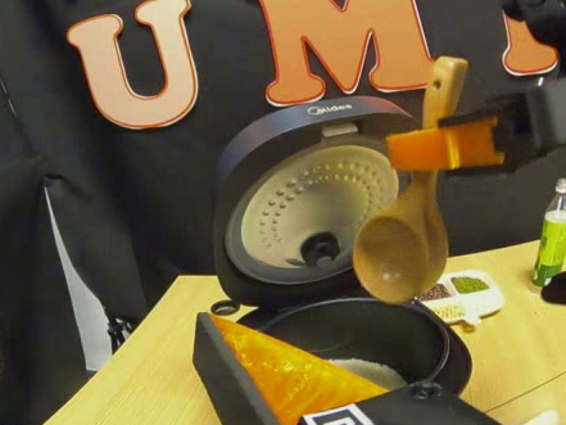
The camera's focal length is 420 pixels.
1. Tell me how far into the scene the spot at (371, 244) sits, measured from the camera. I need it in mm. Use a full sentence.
The range from the camera to the spot at (371, 244) is 399 mm.
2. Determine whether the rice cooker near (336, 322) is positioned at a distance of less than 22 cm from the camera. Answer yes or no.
No
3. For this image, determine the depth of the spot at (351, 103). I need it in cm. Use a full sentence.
The spot at (351, 103) has a depth from the camera of 35 cm.
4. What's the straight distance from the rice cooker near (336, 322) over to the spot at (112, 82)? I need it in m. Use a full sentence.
A string stretched from the rice cooker near (336, 322) to the spot at (112, 82) would measure 0.76 m.
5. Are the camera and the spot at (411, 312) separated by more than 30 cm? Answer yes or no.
Yes
